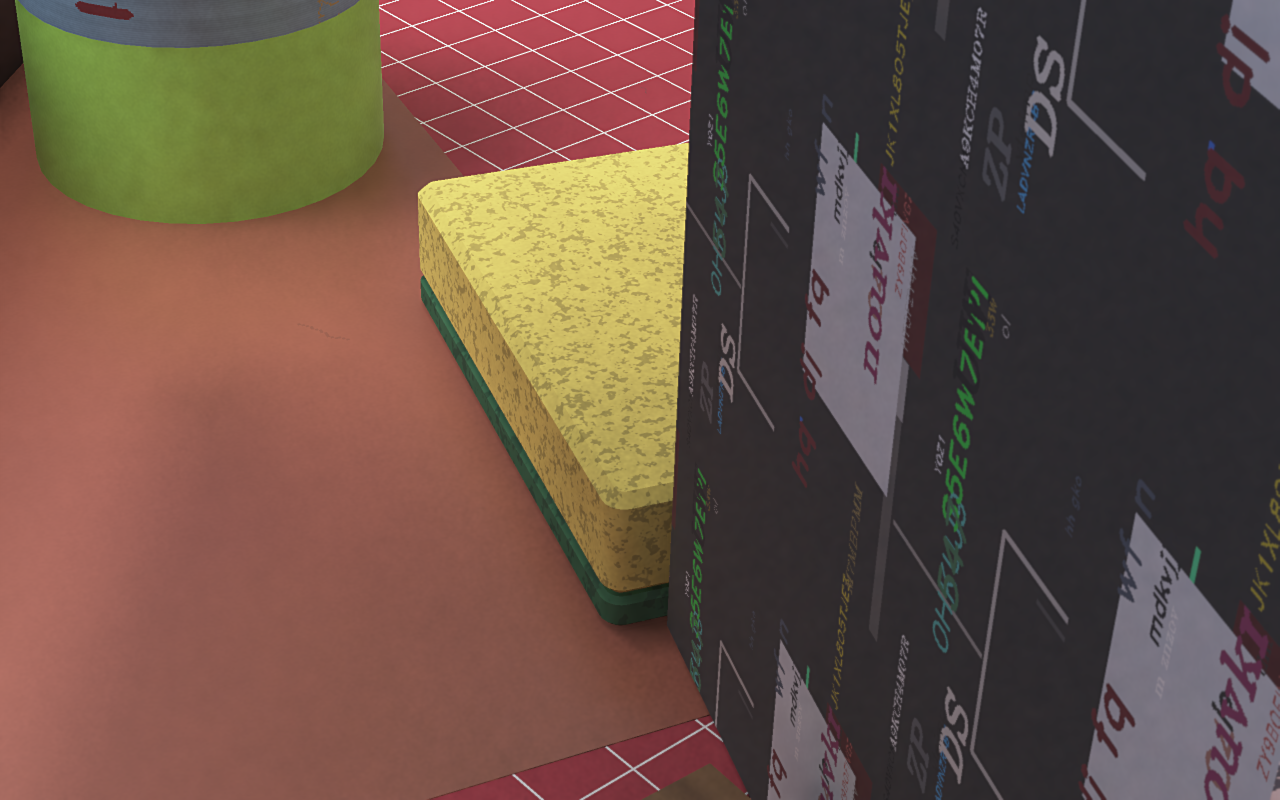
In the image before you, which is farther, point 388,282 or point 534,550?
point 388,282

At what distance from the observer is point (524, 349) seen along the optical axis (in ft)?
1.250

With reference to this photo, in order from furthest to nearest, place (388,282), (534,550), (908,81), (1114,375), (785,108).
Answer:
(388,282), (534,550), (785,108), (908,81), (1114,375)

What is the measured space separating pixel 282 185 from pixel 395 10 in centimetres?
10.5

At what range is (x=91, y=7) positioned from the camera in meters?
0.441

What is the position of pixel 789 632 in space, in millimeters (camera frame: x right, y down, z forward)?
(20, 31, 299)

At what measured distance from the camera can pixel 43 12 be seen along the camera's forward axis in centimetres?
44.9

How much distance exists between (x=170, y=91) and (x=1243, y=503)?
312mm

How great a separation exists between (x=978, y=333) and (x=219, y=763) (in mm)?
156

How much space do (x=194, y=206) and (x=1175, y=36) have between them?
314 millimetres

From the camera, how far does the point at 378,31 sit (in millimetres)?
482

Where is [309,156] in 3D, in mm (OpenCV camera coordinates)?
(-69, -51, 467)

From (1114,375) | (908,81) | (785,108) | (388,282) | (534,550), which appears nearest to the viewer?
(1114,375)

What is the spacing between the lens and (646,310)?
1.285ft

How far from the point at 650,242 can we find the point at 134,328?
0.336 ft

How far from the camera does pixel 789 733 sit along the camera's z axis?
0.305 metres

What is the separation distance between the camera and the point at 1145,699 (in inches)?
7.91

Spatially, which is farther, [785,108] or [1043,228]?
[785,108]

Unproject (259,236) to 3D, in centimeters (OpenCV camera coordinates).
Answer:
(-7.9, -3.4, 46.1)

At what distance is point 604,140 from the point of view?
0.502 metres

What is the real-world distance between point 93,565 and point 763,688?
0.122 meters

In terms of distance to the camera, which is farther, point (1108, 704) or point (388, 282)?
point (388, 282)

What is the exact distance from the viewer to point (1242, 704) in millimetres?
184
